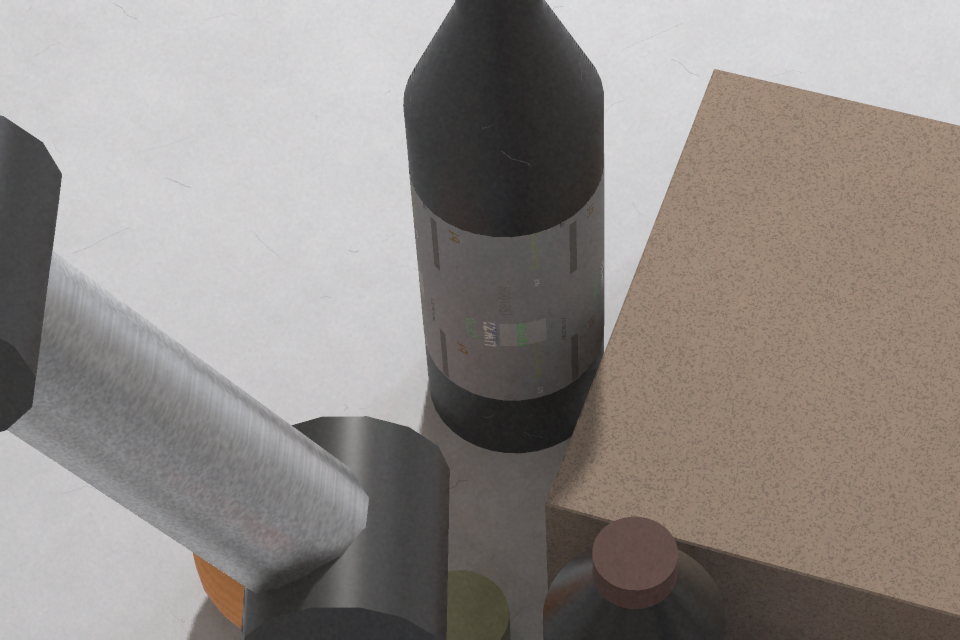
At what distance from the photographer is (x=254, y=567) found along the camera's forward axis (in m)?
0.837

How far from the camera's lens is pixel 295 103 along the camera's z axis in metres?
1.260

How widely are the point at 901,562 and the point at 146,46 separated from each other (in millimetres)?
477

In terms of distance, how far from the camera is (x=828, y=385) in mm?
1055

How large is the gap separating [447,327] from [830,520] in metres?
0.176

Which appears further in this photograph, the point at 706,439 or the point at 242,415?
the point at 706,439

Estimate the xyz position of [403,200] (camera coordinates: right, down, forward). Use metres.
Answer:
(-0.035, -0.055, 1.223)

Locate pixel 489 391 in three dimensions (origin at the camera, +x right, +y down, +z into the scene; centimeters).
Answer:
(0.4, 2.9, 110.5)

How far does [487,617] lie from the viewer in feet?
3.500

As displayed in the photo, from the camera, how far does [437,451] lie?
0.890 metres

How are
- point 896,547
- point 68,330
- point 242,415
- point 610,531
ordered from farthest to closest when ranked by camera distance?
point 896,547
point 610,531
point 242,415
point 68,330

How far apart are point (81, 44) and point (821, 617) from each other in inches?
18.99

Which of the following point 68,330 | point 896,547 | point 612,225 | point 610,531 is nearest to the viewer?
point 68,330

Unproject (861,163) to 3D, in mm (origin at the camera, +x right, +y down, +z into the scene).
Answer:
(159, -65, 1121)

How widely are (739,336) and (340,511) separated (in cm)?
27.5

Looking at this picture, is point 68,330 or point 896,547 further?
point 896,547

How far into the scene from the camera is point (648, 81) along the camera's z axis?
49.61 inches

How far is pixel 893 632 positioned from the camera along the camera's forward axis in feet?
3.335

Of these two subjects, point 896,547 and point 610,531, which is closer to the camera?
point 610,531

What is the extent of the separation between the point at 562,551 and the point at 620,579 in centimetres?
12.2

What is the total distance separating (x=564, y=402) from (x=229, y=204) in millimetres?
203

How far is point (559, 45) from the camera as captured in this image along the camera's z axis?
97.9 centimetres

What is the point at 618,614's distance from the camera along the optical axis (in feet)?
3.099
